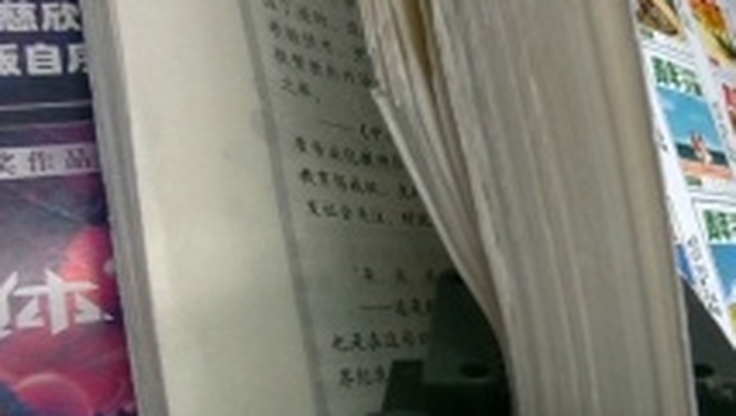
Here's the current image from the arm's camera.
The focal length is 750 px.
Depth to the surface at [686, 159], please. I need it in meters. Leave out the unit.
0.175

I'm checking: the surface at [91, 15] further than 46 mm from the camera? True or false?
True

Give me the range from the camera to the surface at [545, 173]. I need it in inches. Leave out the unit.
3.0

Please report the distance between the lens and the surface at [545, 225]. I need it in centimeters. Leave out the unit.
7.7

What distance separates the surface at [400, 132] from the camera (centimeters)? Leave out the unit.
9.4

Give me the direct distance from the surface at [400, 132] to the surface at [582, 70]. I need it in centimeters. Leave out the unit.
2.6

